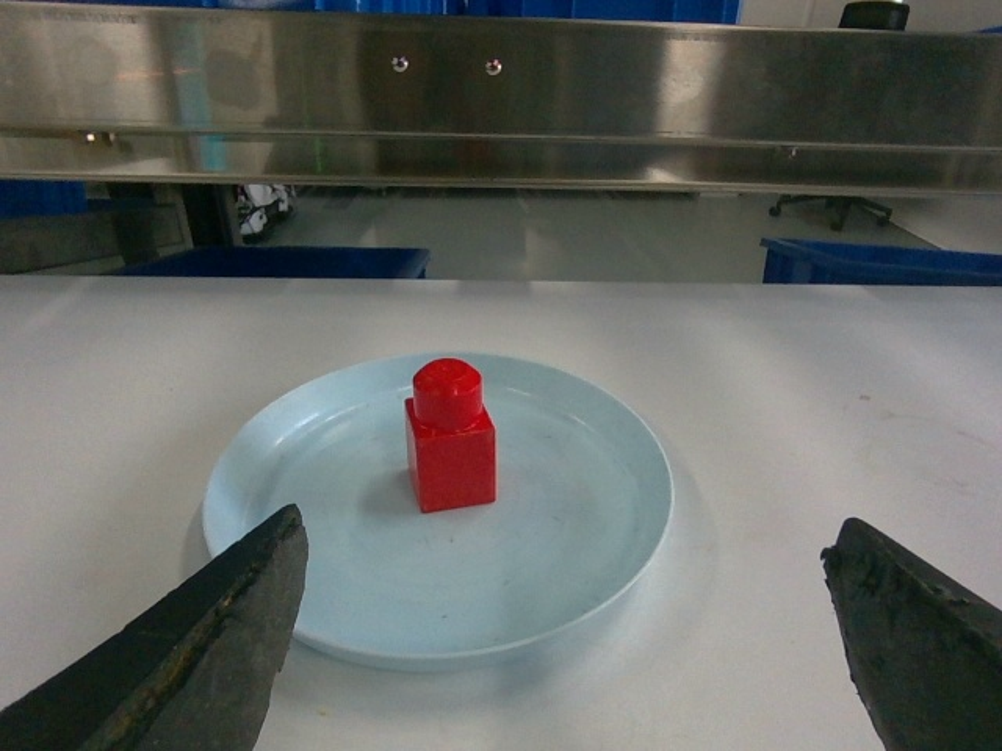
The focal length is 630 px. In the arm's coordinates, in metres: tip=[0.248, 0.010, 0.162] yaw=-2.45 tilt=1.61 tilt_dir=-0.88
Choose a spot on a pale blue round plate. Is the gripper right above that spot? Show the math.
Pale blue round plate: pixel (597, 534)
Spot straight below the gripper: below the image
Error right in the image: about 0.025 m
Error up in the image: about 0.117 m
Image right, in the arm's axes = (cos(yaw), sin(yaw)) = (cos(-2.45), sin(-2.45)) = (-0.770, -0.638)
Image up, in the arm's axes = (-sin(yaw), cos(yaw)) = (0.638, -0.770)
Move = error right * image right + error up * image up = 0.025 * (-0.770, -0.638) + 0.117 * (0.638, -0.770) = (0.055, -0.106) m
New position = tip + move = (0.248, 0.010) + (0.055, -0.106) = (0.303, -0.096) m
Distance to move = sqrt(0.055^2 + (-0.106)^2) = 0.119 m
Lined up (within 0.02 m)? 0.119 >= 0.02, so no
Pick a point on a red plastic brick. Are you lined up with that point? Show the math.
Red plastic brick: pixel (451, 438)
Spot straight below the gripper: below the image
Error right in the image: about -0.033 m
Error up in the image: about 0.125 m
Image right, in the arm's axes = (cos(yaw), sin(yaw)) = (cos(-2.45), sin(-2.45)) = (-0.770, -0.638)
Image up, in the arm's axes = (-sin(yaw), cos(yaw)) = (0.638, -0.770)
Move = error right * image right + error up * image up = -0.033 * (-0.770, -0.638) + 0.125 * (0.638, -0.770) = (0.105, -0.075) m
New position = tip + move = (0.248, 0.010) + (0.105, -0.075) = (0.353, -0.065) m
Distance to move = sqrt(0.105^2 + (-0.075)^2) = 0.129 m
Lined up (within 0.02 m)? 0.129 >= 0.02, so no
